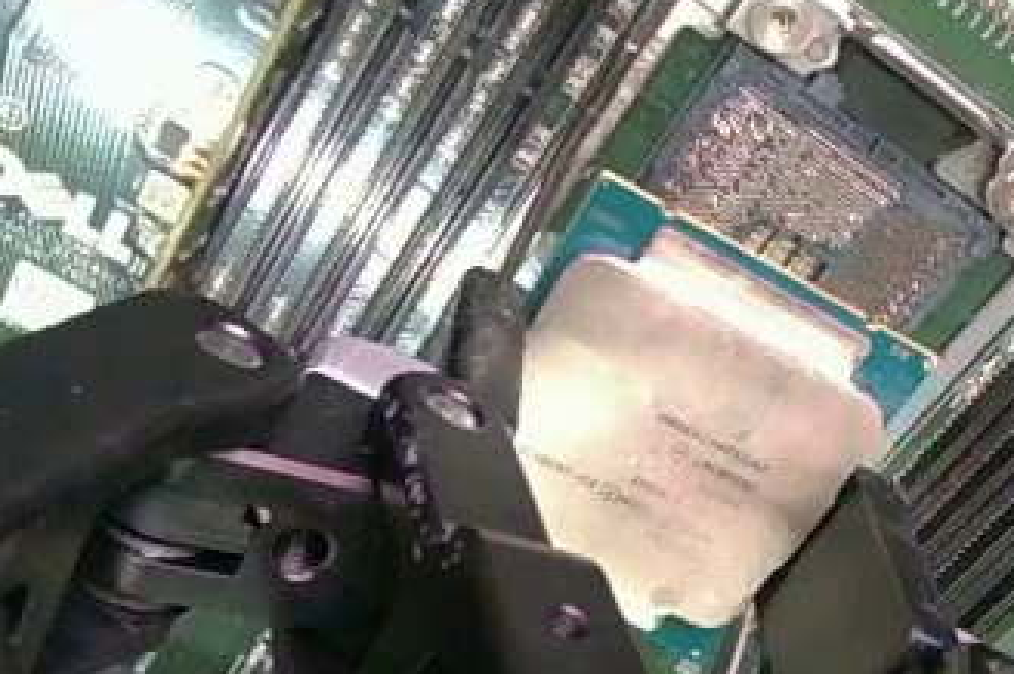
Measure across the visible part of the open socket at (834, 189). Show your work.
Real span ≈ 5.5 cm
Edge pixels: (686, 107), (981, 270)
Span in pixels = √((981 - 686)² + (270 - 107)²) = 337 px
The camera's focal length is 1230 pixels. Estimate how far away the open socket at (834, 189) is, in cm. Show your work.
Depth = focal length × real span / span in pixels = 1230 × 5.5 / 337 = 20.1 cm
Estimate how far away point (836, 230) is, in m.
0.19
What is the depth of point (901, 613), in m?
0.13
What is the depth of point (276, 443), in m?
0.11
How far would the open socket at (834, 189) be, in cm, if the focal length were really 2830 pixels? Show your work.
Depth = focal length × real span / span in pixels = 2830 × 5.5 / 337 = 46.2 cm
